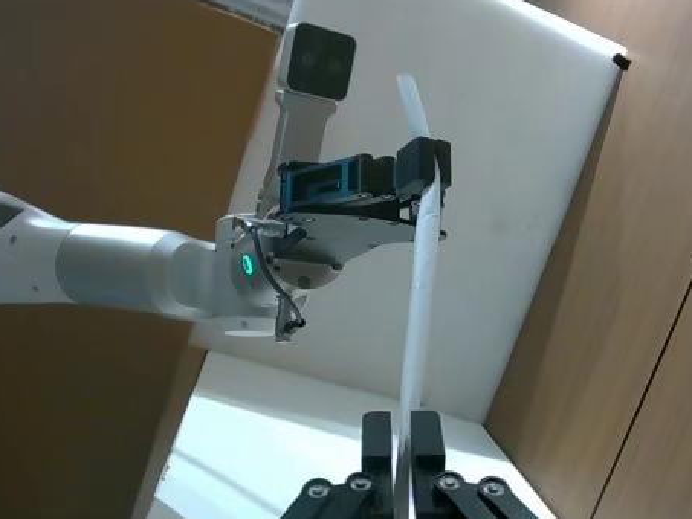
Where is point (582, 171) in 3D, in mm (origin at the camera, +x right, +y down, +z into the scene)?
(391, -145, 988)

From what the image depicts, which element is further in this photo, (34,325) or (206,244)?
(34,325)

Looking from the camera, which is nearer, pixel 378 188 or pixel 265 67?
pixel 378 188

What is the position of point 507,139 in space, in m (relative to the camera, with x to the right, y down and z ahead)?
(0.260, -0.192, 0.965)

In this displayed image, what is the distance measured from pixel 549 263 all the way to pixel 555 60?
0.327m

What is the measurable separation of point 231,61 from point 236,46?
2.3 cm

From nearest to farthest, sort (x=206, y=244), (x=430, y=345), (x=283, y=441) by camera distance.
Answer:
(x=206, y=244)
(x=283, y=441)
(x=430, y=345)

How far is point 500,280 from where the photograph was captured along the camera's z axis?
99.9 cm

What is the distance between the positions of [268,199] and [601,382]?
572 mm

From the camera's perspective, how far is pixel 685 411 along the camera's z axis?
62.2 centimetres

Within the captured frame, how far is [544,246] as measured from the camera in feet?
3.278

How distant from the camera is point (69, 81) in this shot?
90.2 centimetres

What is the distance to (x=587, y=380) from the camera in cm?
80.5

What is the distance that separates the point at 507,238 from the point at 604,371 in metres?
0.291

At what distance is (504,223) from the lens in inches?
38.81

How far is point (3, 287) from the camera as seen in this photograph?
496 mm

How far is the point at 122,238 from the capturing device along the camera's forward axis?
474 millimetres
